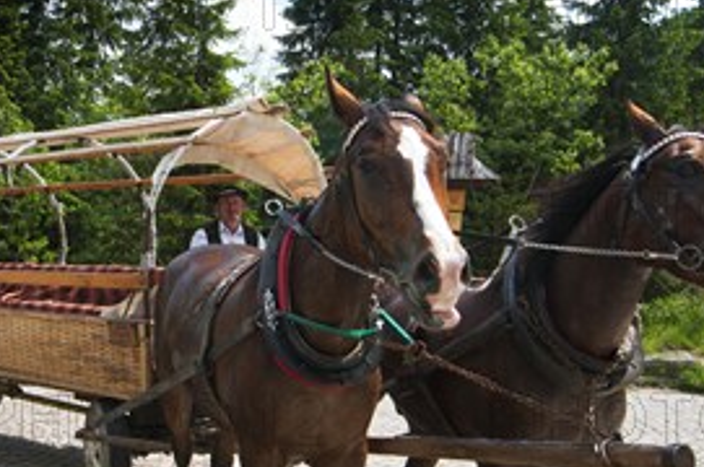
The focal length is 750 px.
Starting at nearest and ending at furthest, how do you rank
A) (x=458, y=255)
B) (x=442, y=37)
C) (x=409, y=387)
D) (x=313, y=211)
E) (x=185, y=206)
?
(x=458, y=255) < (x=313, y=211) < (x=409, y=387) < (x=185, y=206) < (x=442, y=37)

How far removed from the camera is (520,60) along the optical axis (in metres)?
21.2

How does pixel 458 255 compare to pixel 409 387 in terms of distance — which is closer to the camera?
pixel 458 255

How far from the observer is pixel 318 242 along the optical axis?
9.70 feet

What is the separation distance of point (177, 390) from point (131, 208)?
43.3 feet

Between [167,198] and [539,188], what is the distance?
1574 centimetres

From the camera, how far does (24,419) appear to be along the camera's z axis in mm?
8095

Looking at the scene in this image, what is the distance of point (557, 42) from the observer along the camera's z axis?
72.9 feet

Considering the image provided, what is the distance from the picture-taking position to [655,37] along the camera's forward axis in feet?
80.9

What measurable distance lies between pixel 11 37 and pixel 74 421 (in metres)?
19.7

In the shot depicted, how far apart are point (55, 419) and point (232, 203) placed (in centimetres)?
379

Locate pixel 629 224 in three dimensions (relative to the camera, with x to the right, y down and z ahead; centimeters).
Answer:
(105, -3, 314)

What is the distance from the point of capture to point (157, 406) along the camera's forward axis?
16.6ft

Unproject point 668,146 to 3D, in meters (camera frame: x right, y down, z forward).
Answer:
(1.15, -0.31, 3.06)

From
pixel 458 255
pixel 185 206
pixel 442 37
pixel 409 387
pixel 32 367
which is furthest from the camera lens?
pixel 442 37

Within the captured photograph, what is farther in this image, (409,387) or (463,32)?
(463,32)

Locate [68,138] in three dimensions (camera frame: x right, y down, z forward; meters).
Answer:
(-2.19, -0.74, 5.53)

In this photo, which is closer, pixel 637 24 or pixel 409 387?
pixel 409 387

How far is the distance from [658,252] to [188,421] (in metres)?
2.84

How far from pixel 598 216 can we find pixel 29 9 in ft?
90.6

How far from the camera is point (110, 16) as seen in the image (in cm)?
2418

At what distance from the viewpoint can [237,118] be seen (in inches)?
185

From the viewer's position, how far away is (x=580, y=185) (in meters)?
3.41
